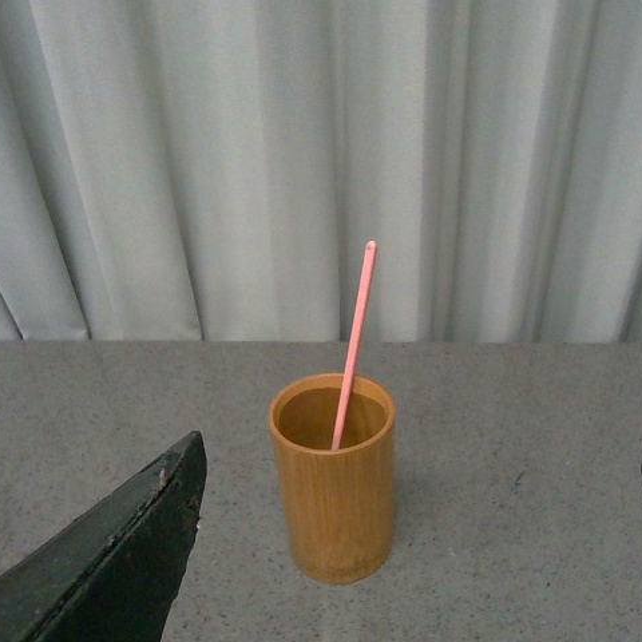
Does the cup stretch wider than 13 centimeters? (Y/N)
N

